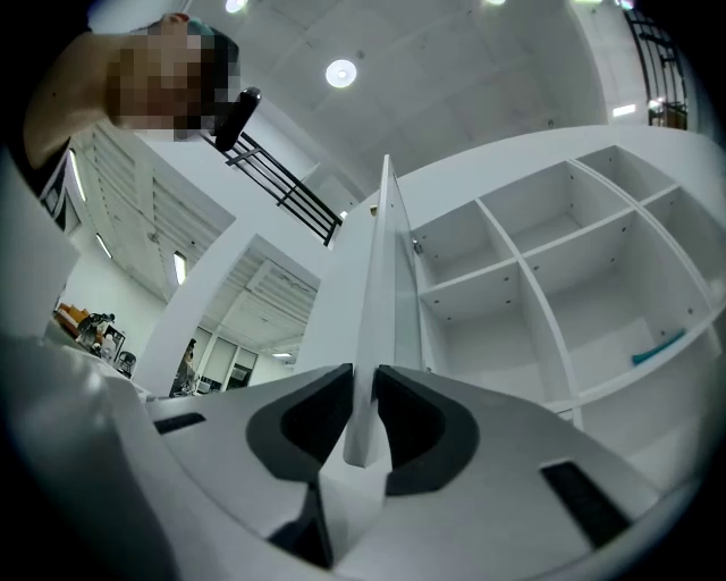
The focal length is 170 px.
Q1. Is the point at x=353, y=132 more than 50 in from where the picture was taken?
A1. Yes.

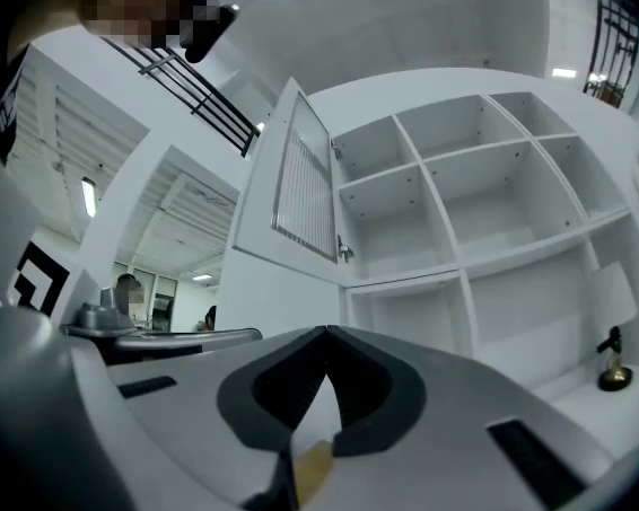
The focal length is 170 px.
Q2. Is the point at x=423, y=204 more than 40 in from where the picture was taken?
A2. No.

